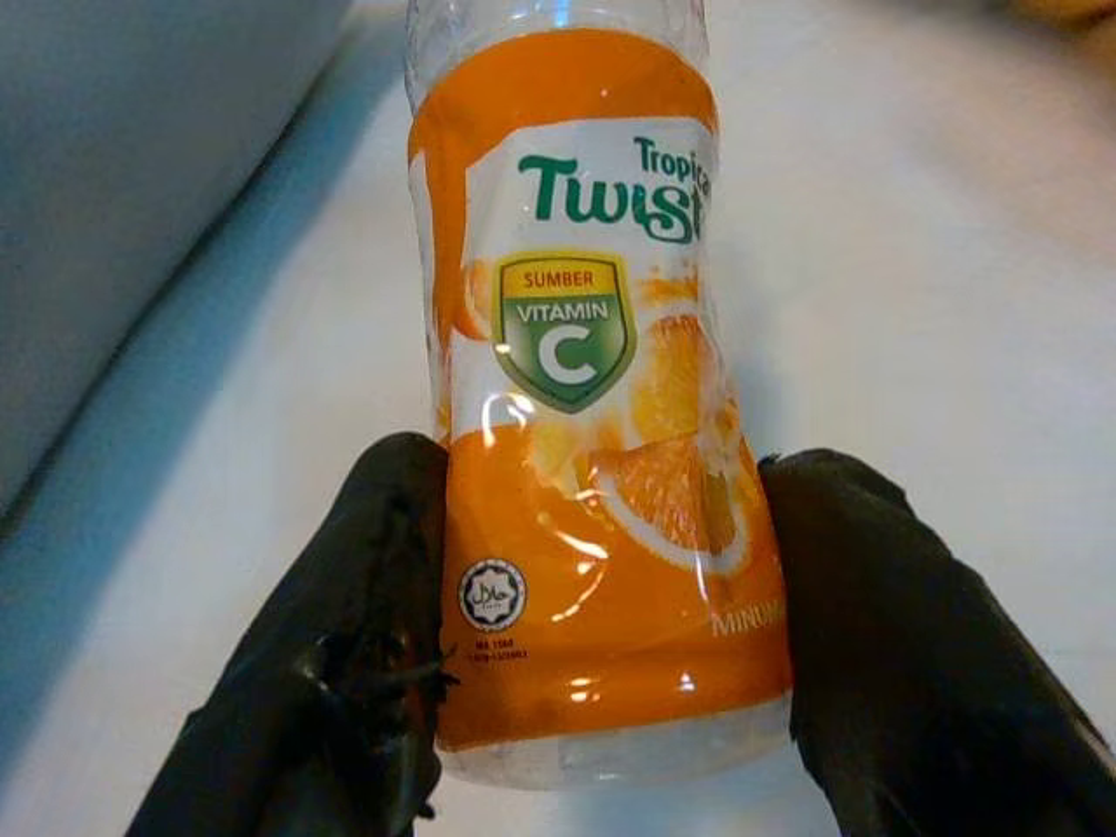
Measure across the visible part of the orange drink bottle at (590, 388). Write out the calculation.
Physical span ≈ 4.0 cm
Opposite edges: (433, 397), (728, 382)
Span in the image = √((728 - 433)² + (397 - 382)²) = 295 px
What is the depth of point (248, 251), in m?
0.252
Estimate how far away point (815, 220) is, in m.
0.214
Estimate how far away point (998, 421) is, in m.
0.169
